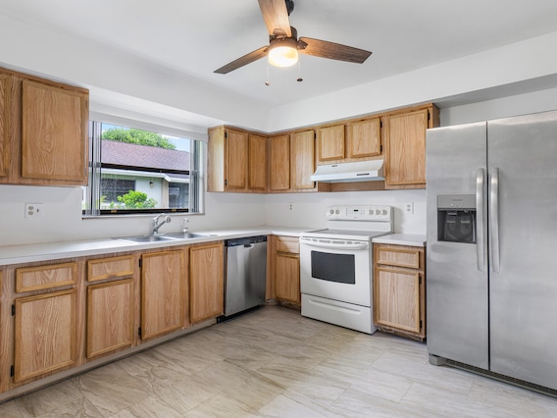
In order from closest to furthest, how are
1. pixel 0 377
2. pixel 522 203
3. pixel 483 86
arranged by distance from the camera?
1. pixel 0 377
2. pixel 522 203
3. pixel 483 86

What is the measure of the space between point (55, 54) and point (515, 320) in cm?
371

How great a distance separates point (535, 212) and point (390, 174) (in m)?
1.29

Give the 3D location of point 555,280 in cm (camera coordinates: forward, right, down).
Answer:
(207, 174, 45)

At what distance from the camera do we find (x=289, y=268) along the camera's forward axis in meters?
3.68

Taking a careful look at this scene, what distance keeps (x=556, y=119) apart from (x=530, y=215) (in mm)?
618

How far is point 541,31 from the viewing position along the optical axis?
241 cm

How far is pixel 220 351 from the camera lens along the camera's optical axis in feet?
8.74

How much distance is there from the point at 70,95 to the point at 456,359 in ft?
11.6

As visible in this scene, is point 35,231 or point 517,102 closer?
point 35,231

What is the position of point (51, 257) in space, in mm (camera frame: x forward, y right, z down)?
(2025, -1495, 319)

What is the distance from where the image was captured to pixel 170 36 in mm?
2353

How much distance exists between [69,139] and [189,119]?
1342 millimetres

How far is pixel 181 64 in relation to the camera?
2792 mm

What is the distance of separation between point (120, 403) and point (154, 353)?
0.67 m

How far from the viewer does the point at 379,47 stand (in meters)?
2.58

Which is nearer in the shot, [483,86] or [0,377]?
[0,377]

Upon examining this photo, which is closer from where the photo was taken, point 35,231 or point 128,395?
point 128,395

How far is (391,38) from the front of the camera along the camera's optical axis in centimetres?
245

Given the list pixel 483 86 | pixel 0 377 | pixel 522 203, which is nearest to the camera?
pixel 0 377

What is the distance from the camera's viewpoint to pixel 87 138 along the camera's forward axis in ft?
8.47

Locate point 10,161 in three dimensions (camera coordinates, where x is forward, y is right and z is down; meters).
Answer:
(2.10, -1.84, -0.33)

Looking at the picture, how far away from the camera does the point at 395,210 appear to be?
11.6 ft
